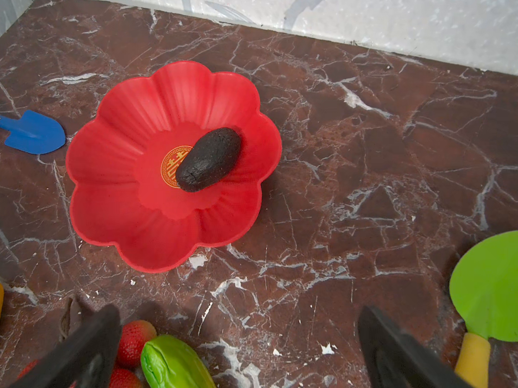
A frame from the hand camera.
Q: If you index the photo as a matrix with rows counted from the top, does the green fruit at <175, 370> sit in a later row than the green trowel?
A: Yes.
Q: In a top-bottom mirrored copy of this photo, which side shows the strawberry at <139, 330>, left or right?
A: Left.
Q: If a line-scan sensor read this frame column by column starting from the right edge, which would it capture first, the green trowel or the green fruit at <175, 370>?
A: The green trowel.
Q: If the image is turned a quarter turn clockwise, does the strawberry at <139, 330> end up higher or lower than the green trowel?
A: Higher.
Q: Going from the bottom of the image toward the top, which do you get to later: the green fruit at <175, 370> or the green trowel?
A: The green trowel.
